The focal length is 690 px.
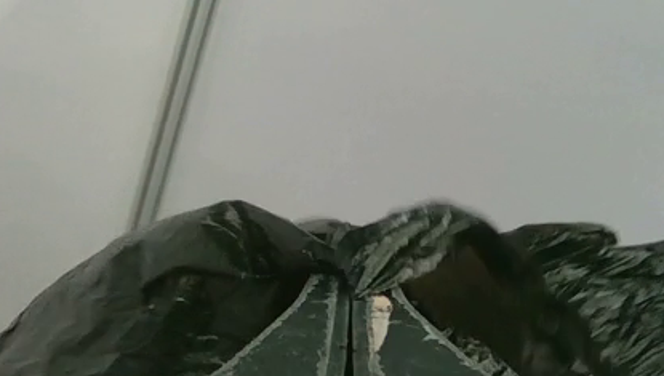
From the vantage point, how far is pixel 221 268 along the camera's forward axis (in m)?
0.151

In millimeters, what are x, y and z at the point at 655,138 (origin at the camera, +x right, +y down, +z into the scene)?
(335, -52, 699)

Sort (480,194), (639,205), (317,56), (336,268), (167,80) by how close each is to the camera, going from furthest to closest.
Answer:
(167,80) > (317,56) > (480,194) > (639,205) > (336,268)

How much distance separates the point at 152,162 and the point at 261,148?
16.6cm

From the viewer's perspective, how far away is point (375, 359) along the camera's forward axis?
0.286 ft

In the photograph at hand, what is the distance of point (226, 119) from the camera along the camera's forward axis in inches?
36.54

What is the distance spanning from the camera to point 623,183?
718mm

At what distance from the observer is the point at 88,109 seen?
32.83 inches

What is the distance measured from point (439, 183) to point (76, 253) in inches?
19.10

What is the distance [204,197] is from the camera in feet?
3.151

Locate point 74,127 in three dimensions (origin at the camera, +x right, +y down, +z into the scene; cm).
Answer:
(-30.2, -7.2, 82.5)

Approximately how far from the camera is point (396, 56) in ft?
2.664

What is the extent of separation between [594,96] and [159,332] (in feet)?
2.174

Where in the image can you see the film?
(202, 301)

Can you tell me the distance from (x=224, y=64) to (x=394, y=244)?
0.810 metres

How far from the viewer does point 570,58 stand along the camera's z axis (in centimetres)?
72.6

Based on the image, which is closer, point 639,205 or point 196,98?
point 639,205

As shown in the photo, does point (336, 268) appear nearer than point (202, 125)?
Yes
